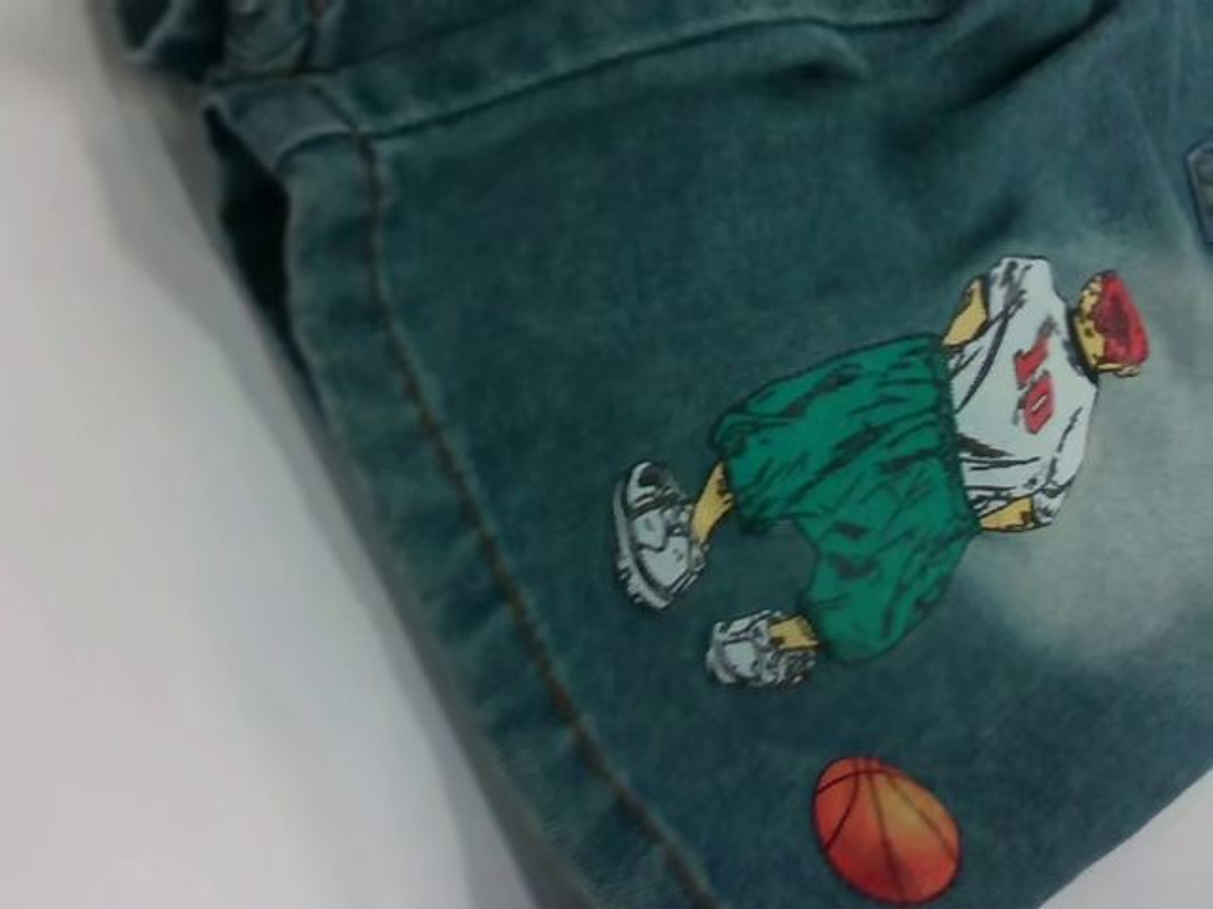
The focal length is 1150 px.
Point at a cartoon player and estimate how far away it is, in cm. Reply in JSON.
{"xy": [906, 445], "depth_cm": 23.9}
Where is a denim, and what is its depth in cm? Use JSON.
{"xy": [541, 231], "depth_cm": 20.8}
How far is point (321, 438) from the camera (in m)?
0.181
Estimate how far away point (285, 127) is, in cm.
18.0
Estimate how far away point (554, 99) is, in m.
0.209
